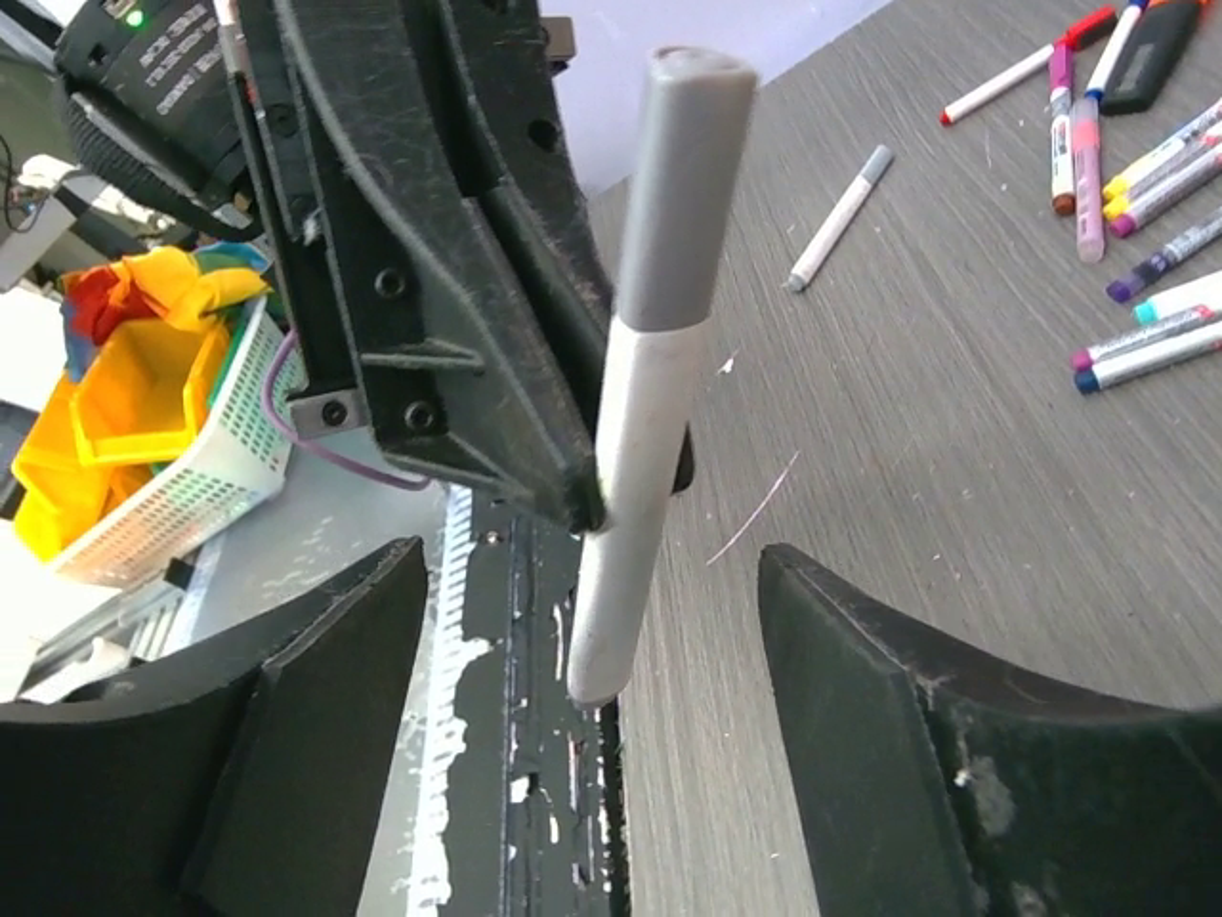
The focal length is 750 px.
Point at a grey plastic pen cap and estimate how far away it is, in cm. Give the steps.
Position in the image: (701, 90)
Opposite edges: (666, 329), (706, 51)
Size in pixels = sqrt((706 - 666)**2 + (329 - 51)**2) = 281 px
Physical size ~ 3.2 cm
Distance from the camera = focal length * physical size / size in pixels = 750 * 3.2 / 281 = 8.5 cm
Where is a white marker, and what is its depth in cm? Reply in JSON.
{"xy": [850, 201], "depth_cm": 49.5}
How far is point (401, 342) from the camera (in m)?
0.167
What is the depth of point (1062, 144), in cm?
41.0
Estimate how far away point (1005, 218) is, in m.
0.417
